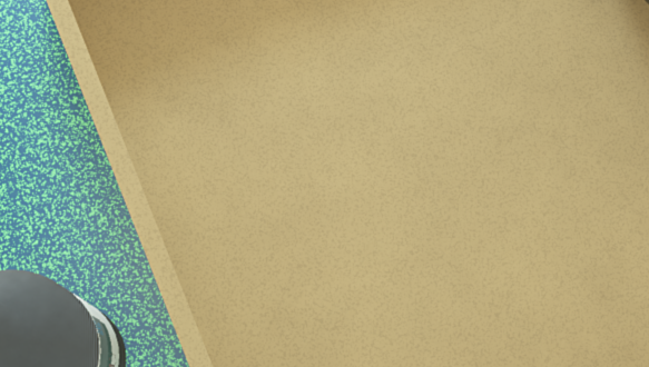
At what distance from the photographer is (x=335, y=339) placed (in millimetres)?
433

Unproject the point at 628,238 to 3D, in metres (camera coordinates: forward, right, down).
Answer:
(0.473, 0.177, 0.032)

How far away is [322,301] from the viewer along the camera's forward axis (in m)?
0.436

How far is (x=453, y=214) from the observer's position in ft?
1.510

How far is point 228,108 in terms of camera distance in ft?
1.493

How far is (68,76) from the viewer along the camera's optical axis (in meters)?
0.448

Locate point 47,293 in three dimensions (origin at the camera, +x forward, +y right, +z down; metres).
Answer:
(0.274, -0.098, 0.039)

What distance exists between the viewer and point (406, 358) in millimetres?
436

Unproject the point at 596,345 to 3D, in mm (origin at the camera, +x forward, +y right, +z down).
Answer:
(454, 153, 92)

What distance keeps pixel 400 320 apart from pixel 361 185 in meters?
0.080

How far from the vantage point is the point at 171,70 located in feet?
1.494

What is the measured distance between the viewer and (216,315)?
42.6 cm

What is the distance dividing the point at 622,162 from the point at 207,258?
25.3 centimetres

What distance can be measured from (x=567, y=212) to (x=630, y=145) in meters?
0.061

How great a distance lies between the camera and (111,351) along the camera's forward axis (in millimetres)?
348
